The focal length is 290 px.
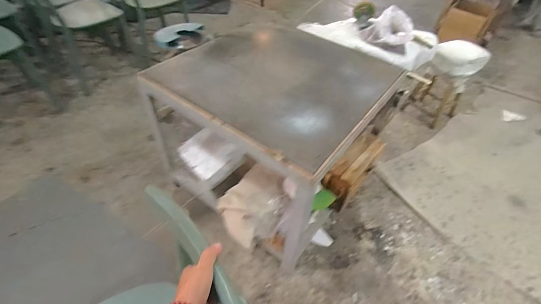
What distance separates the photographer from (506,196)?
169.6cm

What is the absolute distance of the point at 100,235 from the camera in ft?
4.720

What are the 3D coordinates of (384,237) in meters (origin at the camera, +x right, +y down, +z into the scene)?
(0.590, 0.445, 1.487)

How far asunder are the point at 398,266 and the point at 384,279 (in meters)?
0.106

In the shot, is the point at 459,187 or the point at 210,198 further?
the point at 459,187

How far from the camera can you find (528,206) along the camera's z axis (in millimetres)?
1650

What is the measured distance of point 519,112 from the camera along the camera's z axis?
2239 mm

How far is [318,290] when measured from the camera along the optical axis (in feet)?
4.222

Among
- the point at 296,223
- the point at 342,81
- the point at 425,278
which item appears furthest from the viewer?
the point at 425,278

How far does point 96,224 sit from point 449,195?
1.924 meters

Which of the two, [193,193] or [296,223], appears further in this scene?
[193,193]

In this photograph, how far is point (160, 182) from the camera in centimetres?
166.2

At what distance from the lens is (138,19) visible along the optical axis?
2.398 metres

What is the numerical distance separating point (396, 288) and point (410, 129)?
1.292m

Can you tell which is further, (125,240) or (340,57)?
(125,240)

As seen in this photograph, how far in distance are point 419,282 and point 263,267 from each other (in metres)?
0.725

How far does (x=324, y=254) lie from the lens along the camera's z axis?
1407 millimetres

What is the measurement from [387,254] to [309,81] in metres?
0.941

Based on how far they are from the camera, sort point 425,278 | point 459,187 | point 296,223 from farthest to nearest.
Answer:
point 459,187 > point 425,278 > point 296,223

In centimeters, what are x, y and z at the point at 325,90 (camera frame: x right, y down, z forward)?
(21.9, -24.5, 114.6)

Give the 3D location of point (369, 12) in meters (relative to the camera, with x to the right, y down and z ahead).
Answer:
(0.533, -0.757, 1.552)

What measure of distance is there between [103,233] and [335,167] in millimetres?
1194

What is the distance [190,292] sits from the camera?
43.9cm
